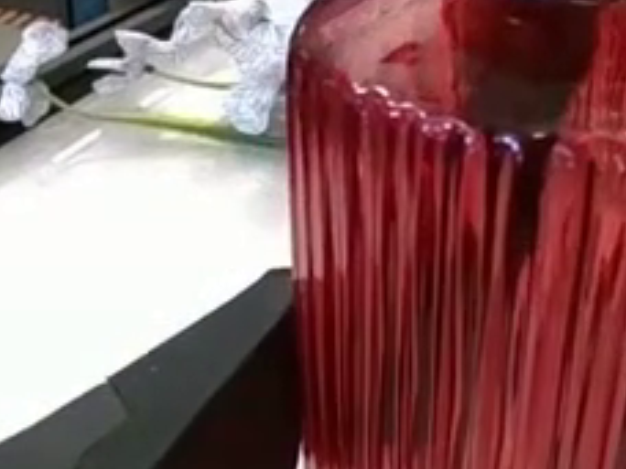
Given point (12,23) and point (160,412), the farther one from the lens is point (12,23).
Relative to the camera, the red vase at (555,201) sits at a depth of 6.6 centimeters.
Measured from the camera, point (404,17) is 7.5 centimeters away.
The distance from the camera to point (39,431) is 7.1 centimeters.
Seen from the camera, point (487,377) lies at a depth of 7.7 centimeters.
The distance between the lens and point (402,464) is 8.6 centimeters.
